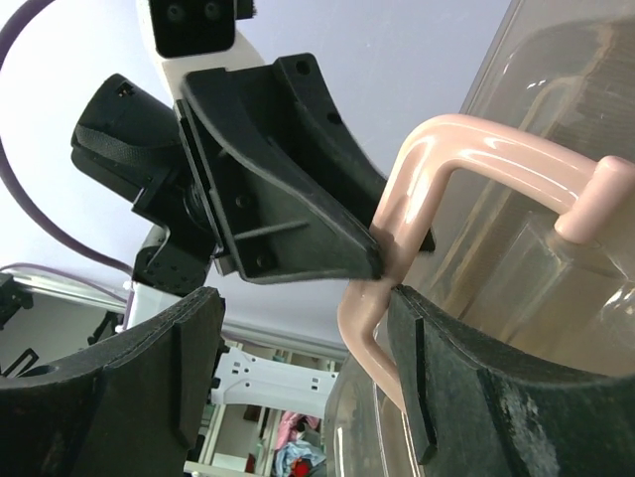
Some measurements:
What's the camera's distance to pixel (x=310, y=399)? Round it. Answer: approx. 51 centimeters
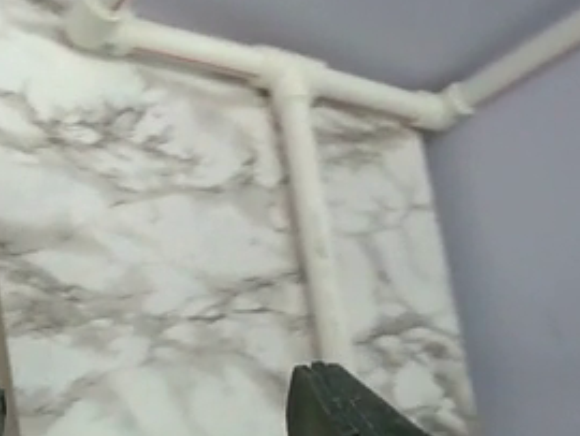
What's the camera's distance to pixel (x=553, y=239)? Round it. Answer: approx. 74 centimeters
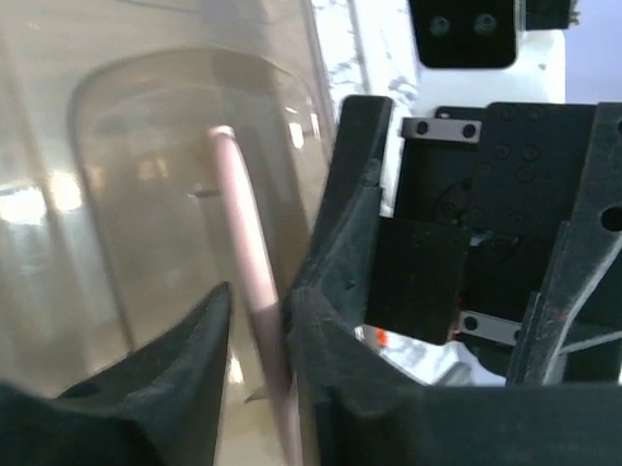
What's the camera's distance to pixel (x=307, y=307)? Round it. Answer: approx. 12 centimeters
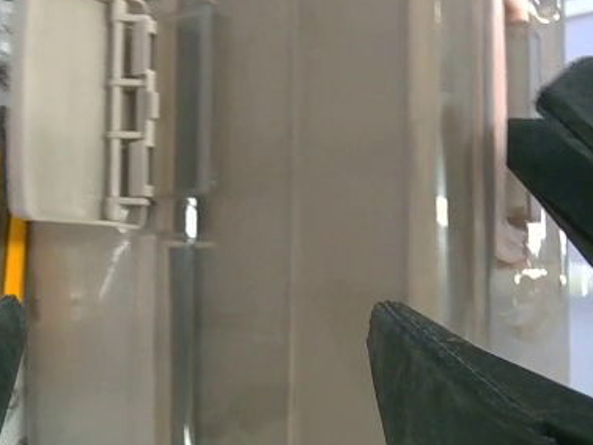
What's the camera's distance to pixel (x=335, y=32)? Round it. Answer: approx. 21 centimeters
